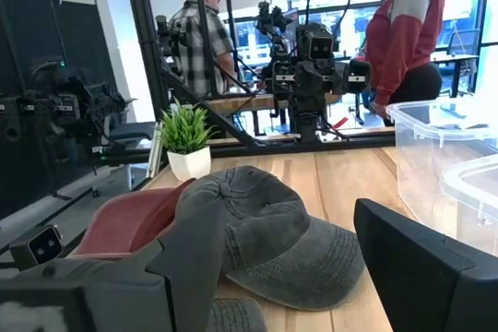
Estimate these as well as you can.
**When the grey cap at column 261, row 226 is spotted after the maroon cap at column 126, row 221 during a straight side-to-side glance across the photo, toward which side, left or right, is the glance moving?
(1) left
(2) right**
2

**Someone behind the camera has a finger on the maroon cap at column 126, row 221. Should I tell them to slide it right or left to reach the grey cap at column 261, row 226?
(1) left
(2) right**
2

